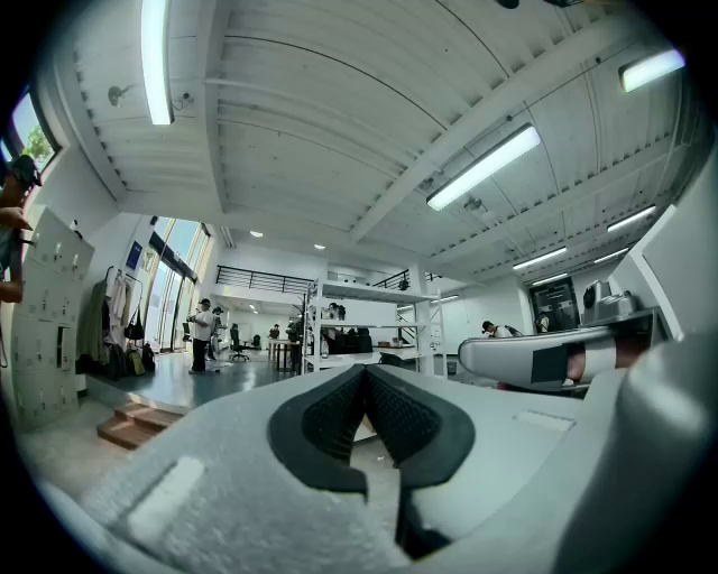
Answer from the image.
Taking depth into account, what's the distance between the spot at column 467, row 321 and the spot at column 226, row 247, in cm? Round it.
About 927 centimeters apart.
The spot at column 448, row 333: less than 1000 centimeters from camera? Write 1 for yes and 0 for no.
1
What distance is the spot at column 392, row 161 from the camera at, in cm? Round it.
Roughly 142 centimeters from the viewpoint.
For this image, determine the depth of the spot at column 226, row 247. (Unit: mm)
It's about 5814 millimeters away.
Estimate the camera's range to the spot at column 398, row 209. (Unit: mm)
Looks like 2091 millimeters.
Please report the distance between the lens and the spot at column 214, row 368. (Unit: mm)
That's 2823 millimeters.
